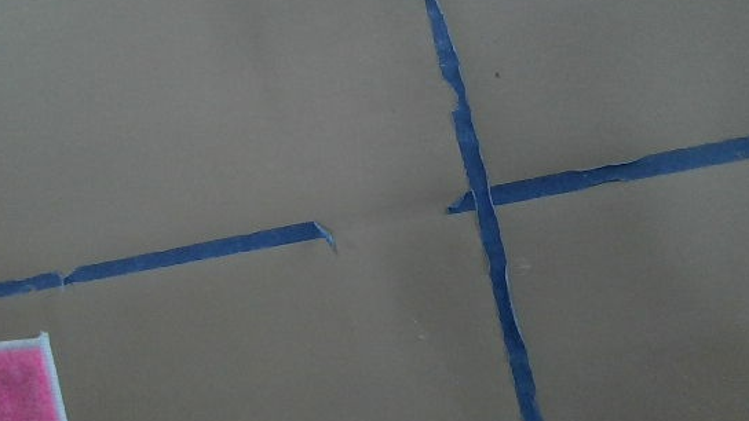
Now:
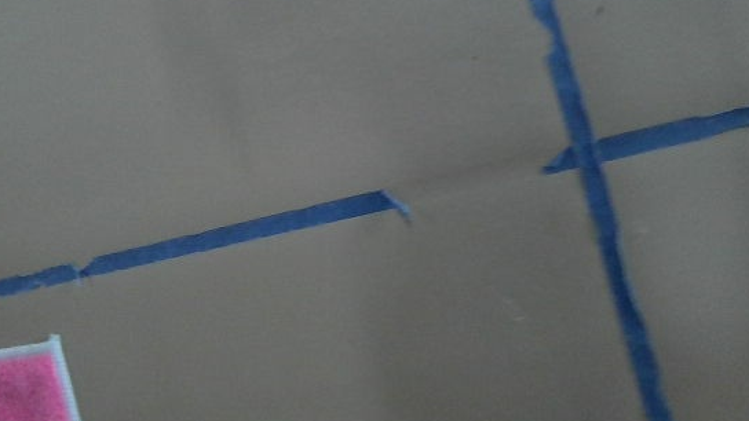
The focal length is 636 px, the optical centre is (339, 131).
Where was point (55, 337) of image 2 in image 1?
[44, 334]
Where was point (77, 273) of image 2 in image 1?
[62, 280]
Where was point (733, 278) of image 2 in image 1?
[601, 311]
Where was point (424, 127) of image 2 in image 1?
[350, 168]
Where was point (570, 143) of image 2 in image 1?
[469, 188]
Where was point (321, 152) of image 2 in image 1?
[265, 185]
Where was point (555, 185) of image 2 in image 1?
[455, 223]
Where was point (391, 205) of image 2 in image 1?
[321, 235]
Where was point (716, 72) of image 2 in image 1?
[591, 133]
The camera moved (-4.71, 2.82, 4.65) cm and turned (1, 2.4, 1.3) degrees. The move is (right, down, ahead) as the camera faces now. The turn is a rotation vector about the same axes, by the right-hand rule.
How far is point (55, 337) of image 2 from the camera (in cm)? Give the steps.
Same point in image 1: (44, 334)
Lens distortion: small
Corrected for the turn = (44, 334) rotated by (-1, -2.4, -1.3) degrees = (14, 358)
Disparity in x = 14 - 55 = -41 px
Pixels from centre = 14 - 339 = -325 px
Depth = (focal length * move right - pixels from centre * move ahead) / disparity = (636 * (-4.71) - (-325) * 4.65) / (-41) = (-2995.56 - (-1511.25)) / (-41) = -1484.31 / (-41) = 36.2 cm
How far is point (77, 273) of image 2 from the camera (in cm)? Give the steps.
Same point in image 1: (62, 280)
Lens distortion: small
Corrected for the turn = (62, 280) rotated by (-1, -2.4, -1.3) degrees = (32, 301)
Disparity in x = 32 - 77 = -45 px
Pixels from centre = 32 - 339 = -307 px
Depth = (focal length * move right - pixels from centre * move ahead) / disparity = (636 * (-4.71) - (-307) * 4.65) / (-45) = (-2995.56 - (-1427.55)) / (-45) = -1568.01 / (-45) = 34.8 cm
